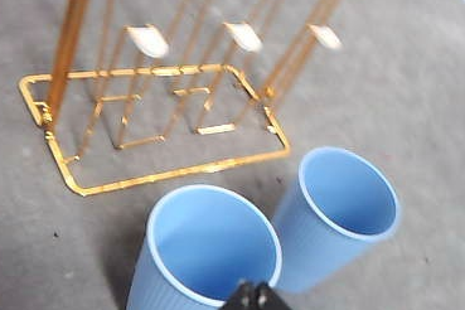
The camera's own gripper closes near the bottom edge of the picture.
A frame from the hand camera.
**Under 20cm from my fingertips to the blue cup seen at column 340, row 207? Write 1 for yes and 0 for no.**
0

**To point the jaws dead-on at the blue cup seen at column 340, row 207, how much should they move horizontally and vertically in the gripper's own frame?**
right: 7.1cm and down: 10.8cm

